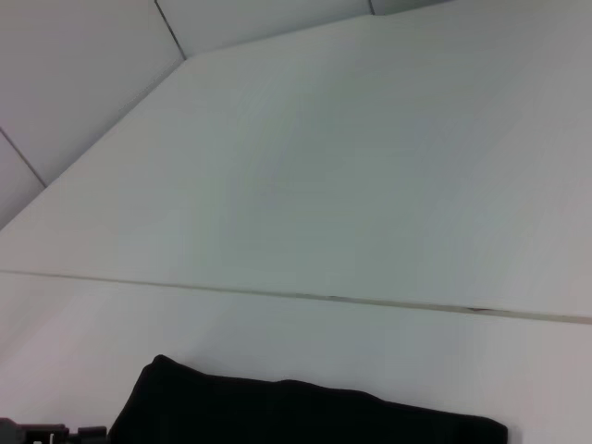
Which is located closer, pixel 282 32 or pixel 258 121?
pixel 258 121

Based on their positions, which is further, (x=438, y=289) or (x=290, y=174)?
(x=290, y=174)

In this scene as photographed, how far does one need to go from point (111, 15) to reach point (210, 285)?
66.7cm

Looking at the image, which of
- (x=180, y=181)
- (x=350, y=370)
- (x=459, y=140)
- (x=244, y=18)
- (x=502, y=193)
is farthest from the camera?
(x=244, y=18)

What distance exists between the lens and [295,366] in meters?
0.407

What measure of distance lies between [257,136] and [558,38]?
374mm

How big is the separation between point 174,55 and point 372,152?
0.653 metres

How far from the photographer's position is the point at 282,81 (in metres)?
0.856

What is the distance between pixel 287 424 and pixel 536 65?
1.539 ft

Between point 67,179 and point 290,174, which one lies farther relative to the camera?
point 67,179

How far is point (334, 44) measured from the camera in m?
0.893

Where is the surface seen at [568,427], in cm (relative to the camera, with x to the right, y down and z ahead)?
(14.2, 10.9, 30.2)

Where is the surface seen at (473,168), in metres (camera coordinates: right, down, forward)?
(0.155, -0.050, 0.510)

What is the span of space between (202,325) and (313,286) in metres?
0.103

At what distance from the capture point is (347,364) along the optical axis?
15.35 inches

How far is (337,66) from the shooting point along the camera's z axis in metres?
0.823

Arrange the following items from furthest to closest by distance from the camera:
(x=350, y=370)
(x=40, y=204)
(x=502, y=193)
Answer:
(x=40, y=204) → (x=502, y=193) → (x=350, y=370)

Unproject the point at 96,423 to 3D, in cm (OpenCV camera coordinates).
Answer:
(-15.9, 15.5, 44.0)

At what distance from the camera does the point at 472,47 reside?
0.702 m

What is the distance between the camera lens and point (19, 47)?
0.859 m

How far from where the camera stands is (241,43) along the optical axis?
1.069 metres

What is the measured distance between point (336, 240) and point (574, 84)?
284mm

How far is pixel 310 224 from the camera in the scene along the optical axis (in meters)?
0.539
